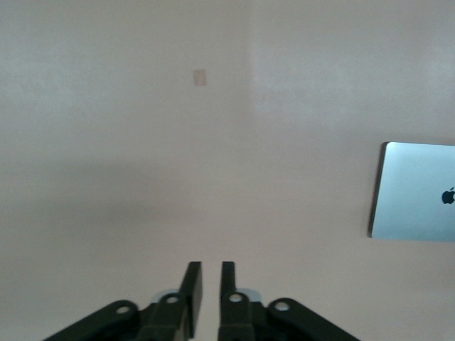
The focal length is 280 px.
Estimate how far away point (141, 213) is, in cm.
57.3
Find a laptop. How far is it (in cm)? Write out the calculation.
Position in the image: (414, 199)
Opposite edges: (412, 239), (416, 143)
Apparent span = sqrt((416 - 412)**2 + (239 - 143)**2) = 96 px
True span ~ 21.0 cm
Distance from the camera = focal length * true span / apparent span = 280 * 21.0 / 96 = 61.2 cm
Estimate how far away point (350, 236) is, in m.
0.598
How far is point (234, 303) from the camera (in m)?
0.113
